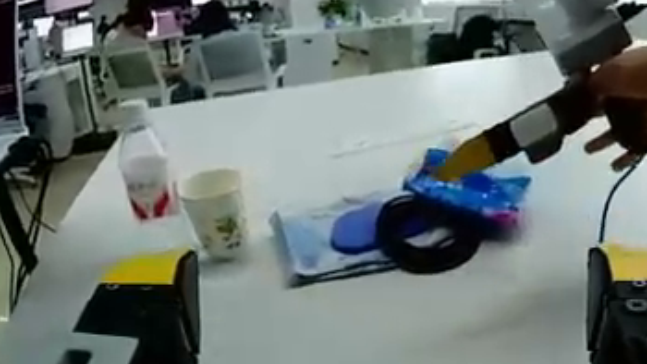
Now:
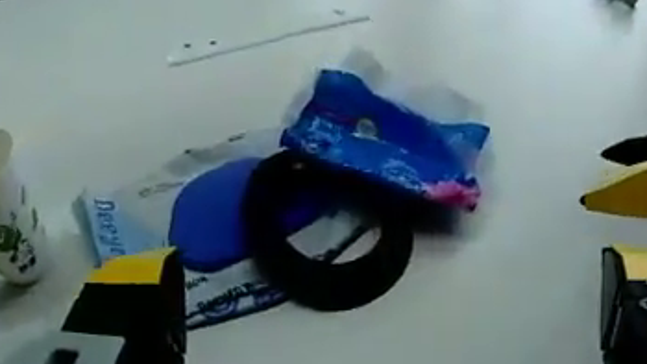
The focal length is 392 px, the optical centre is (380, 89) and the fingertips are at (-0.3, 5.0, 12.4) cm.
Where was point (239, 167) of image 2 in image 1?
[376, 205]
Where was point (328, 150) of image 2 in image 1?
[429, 191]
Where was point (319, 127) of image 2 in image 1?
[426, 180]
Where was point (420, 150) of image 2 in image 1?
[487, 193]
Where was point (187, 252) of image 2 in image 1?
[342, 245]
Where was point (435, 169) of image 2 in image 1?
[494, 202]
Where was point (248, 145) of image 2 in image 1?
[383, 195]
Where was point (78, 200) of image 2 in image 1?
[273, 216]
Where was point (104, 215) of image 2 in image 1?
[289, 226]
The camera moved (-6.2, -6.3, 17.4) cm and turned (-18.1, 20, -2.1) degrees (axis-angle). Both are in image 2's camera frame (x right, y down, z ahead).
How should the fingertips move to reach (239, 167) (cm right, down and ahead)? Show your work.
In image 1: (376, 205)
Lens distortion: small
Without the rotation = (376, 205) rotated by (18.1, -20, 2.1) degrees = (233, 77)
Shift in y = 77 - 167 = -90 px
Pixels from centre = 77 - 89 = -12 px
Depth = (focal length * move down - pixels from centre * move ahead) / shift = (392 * (-6.3) - (-12) * 17.4) / (-90) = (-2469.6 - (-208.8)) / (-90) = -2260.8 / (-90) = 25.1 cm
Right of the camera ~ -9.6 cm
Down from the camera ~ 5.3 cm
From the fingertips = (right, down, depth) - fingertips = (-9.6, 5.3, 25.1) - (-0.3, 5.0, 12.4) = (-9.3, 0.3, 12.7) cm
Between the fingers? no
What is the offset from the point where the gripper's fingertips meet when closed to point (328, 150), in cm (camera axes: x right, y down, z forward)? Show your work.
In image 1: (429, 191)
Lens distortion: small
Without the rotation = (429, 191) rotated by (18.1, -20, 2.1) degrees = (288, 64)
Shift in y = 64 - 150 = -86 px
Pixels from centre = 64 - 89 = -25 px
Depth = (focal length * move down - pixels from centre * move ahead) / shift = (392 * (-6.3) - (-25) * 17.4) / (-86) = (-2469.6 - (-435)) / (-86) = -2034.6 / (-86) = 23.7 cm
Right of the camera = (x - centre x) * depth / focal length = (328 - 380) * 23.7 / 392 = -3.1 cm
Down from the camera = (y - centre y) * depth / focal length = (150 - 89) * 23.7 / 392 = 3.7 cm
From the fingertips = (right, down, depth) - fingertips = (-3.1, 3.7, 23.7) - (-0.3, 5.0, 12.4) = (-2.8, -1.3, 11.3) cm
Between the fingers? no
